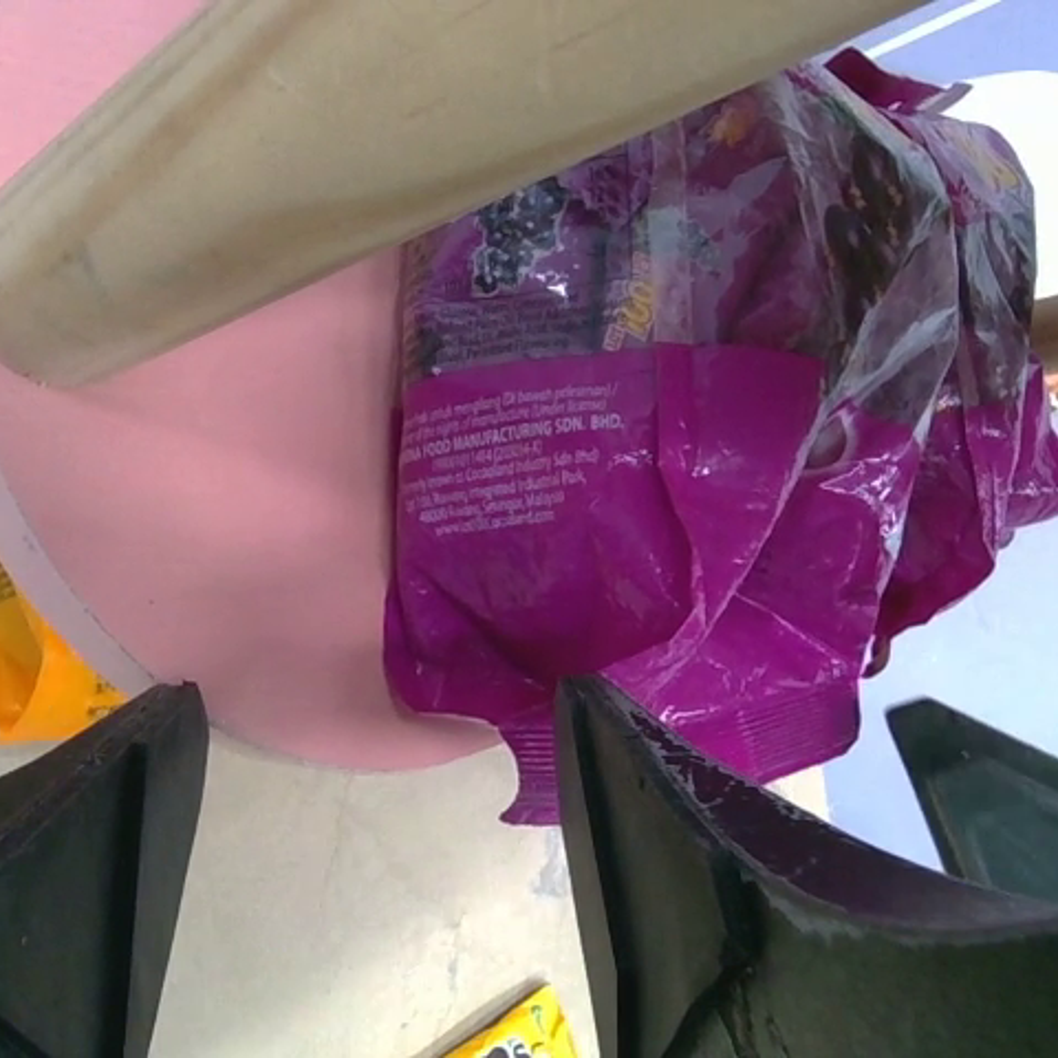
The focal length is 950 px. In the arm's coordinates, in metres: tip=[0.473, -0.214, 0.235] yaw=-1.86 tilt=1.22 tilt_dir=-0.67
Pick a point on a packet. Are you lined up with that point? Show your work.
Packet: pixel (38, 693)
Going straight down, the gripper lands at: (298, 703)
Error right in the image ≈ 0.005 m, ignoring height (the point only appears left of the landing spot because of the viewpoint)
Error up in the image ≈ 0.008 m
Image right, in the arm's axes = (cos(yaw), sin(yaw)) = (cos(-1.86), sin(-1.86)) = (-0.285, -0.958)
Image up, in the arm's axes = (-sin(yaw), cos(yaw)) = (0.958, -0.285)
Move = error right × image right + error up × image up = 0.005 × (-0.285, -0.958) + 0.008 × (0.958, -0.285) = (0.006, -0.007) m
Target = tip + move = (0.473, -0.214) + (0.006, -0.007) = (0.479, -0.221) m
Length of the move = √(0.006² + (-0.007)²) = 0.009 m
Lined up (within 0.02 m)? 0.009 < 0.02, so yes
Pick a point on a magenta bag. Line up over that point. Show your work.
Magenta bag: pixel (682, 314)
Going straight down, the gripper lands at: (298, 703)
Error right in the image ≈ 0.024 m
Error up in the image ≈ 0.059 m
Image right, in the arm's axes = (cos(yaw), sin(yaw)) = (cos(-1.86), sin(-1.86)) = (-0.285, -0.958)
Image up, in the arm's axes = (-sin(yaw), cos(yaw)) = (0.958, -0.285)
Move = error right × image right + error up × image up = 0.024 × (-0.285, -0.958) + 0.059 × (0.958, -0.285) = (0.050, -0.040) m
Target = tip + move = (0.473, -0.214) + (0.050, -0.040) = (0.523, -0.254) m
Length of the move = √(0.050² + (-0.040)²) = 0.064 m
Already lined up (within 0.02 m)? 0.064 ≥ 0.02, so no
